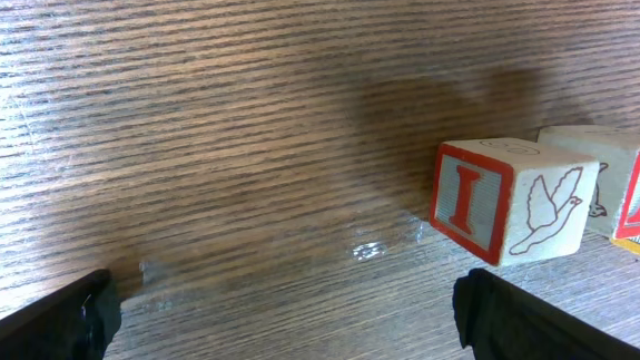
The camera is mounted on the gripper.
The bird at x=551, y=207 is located 3in from the end effector's fingertips.
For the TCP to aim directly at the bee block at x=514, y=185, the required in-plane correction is 2in right and 1in up.
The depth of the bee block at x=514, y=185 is 4in.
